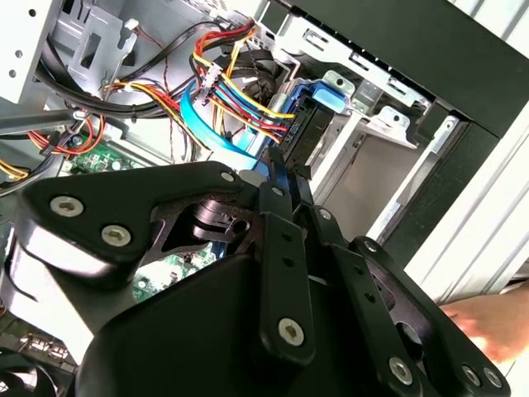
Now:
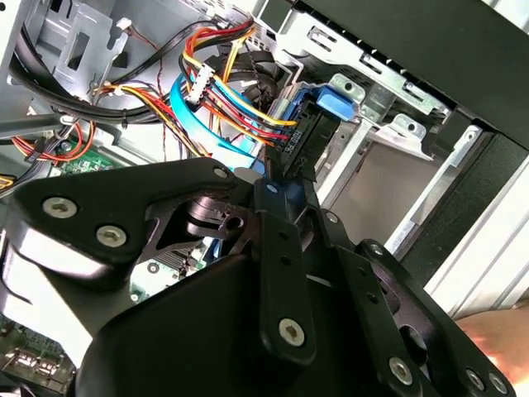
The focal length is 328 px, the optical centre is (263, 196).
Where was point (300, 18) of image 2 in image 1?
[296, 21]
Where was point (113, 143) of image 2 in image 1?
[121, 137]
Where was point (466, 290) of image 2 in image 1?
[458, 274]
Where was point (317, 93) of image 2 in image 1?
[313, 88]
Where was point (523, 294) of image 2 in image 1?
[513, 276]
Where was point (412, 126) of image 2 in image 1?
[397, 118]
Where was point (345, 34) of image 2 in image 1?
[336, 35]
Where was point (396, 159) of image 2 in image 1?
[386, 149]
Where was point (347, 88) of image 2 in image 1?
[339, 83]
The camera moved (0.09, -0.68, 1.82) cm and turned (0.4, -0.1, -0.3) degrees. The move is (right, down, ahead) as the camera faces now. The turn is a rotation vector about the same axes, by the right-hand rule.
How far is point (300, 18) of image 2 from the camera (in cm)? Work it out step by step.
In image 1: (296, 21)
Lens distortion: small
Corrected for the turn = (296, 21) rotated by (-0.4, 0.1, 0.3) degrees = (297, 24)
Disparity in y = 24 - 18 = 6 px, too small to triangulate
Depth ~ 13.1 cm
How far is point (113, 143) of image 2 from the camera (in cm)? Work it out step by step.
In image 1: (121, 137)
Lens distortion: small
Corrected for the turn = (121, 137) rotated by (-0.4, 0.1, 0.3) degrees = (122, 139)
Disparity in x = 122 - 113 = 9 px, too small to triangulate
Depth ~ 30.5 cm
